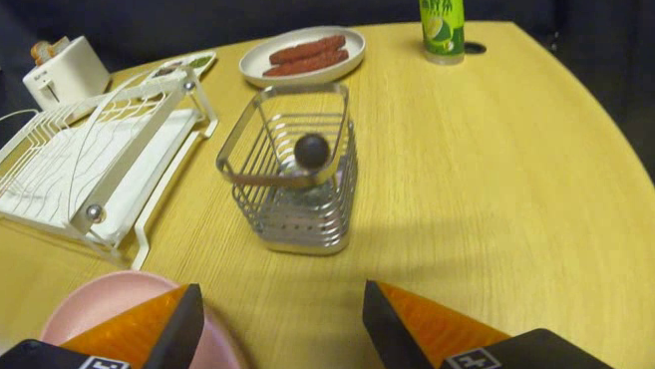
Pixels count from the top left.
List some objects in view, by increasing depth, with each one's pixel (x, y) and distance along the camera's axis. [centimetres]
red sausage: [301, 51]; 49.6 cm
white oval plate: [255, 62]; 52.0 cm
white container: [76, 73]; 55.0 cm

